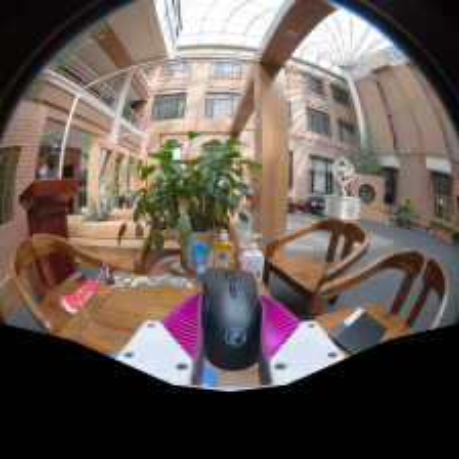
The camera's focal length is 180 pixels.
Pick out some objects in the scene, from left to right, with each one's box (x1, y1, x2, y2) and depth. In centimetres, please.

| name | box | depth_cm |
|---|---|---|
| blue tube | [191, 244, 209, 285] | 67.1 |
| orange bottle | [213, 230, 234, 268] | 65.8 |
| white pump bottle | [242, 234, 264, 283] | 67.9 |
| wooden chair | [264, 219, 371, 299] | 109.2 |
| black notebook | [330, 307, 387, 354] | 50.7 |
| white geometric sculpture | [332, 156, 354, 197] | 482.0 |

